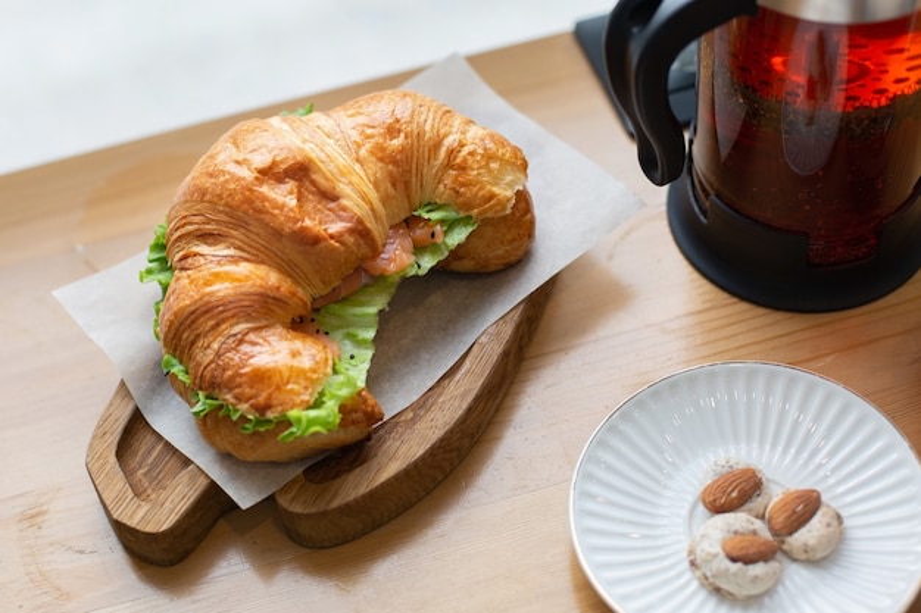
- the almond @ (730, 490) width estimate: 0.013 m
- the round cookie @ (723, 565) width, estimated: 0.033 m
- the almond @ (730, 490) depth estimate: 0.689 m
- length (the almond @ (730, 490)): 0.023 m
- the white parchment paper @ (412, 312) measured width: 0.127 m
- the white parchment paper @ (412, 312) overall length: 0.220 m
